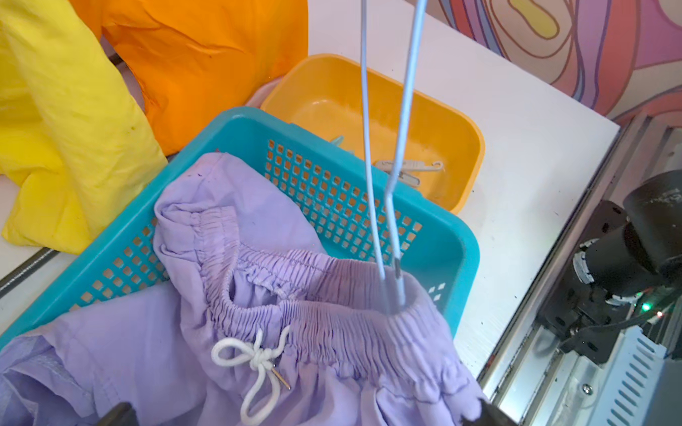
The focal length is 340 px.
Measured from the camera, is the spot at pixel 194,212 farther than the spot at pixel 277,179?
No
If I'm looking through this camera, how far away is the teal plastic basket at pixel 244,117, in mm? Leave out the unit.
322
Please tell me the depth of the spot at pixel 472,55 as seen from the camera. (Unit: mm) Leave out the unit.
600
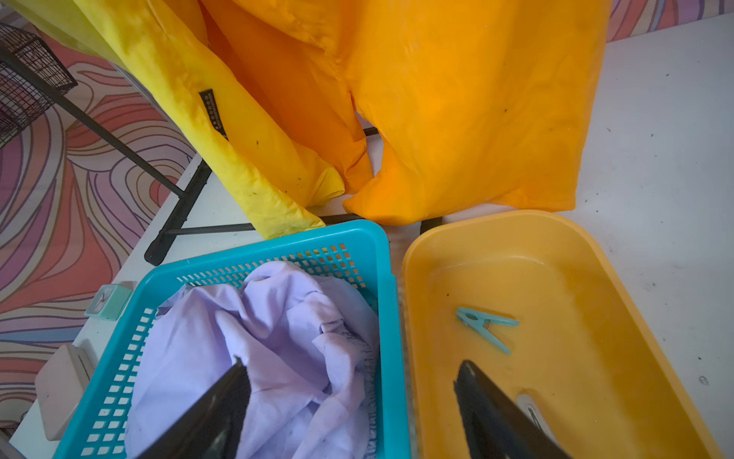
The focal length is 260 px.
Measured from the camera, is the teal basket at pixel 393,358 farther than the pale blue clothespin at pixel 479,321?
No
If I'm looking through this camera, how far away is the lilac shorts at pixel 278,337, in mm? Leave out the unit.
258
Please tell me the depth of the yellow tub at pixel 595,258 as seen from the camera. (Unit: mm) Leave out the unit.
214
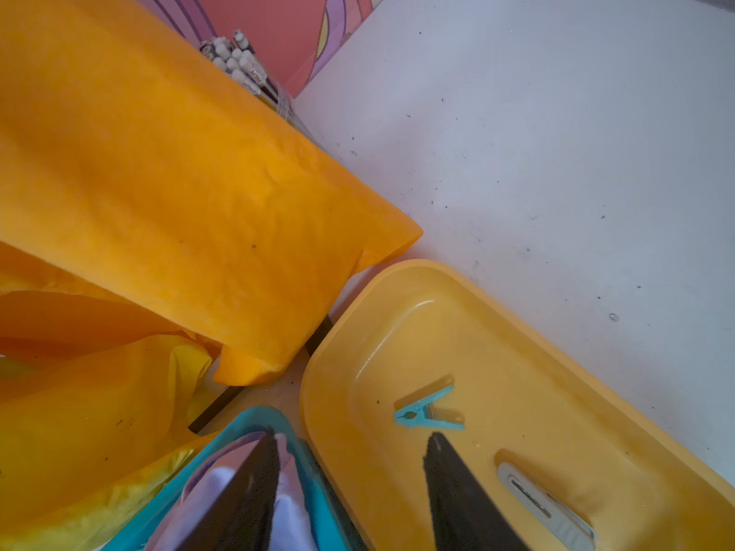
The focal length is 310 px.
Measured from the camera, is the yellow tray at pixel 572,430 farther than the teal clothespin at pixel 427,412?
No
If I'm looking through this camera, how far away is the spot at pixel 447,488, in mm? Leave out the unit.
78
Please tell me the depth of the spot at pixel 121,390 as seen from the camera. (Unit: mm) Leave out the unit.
271
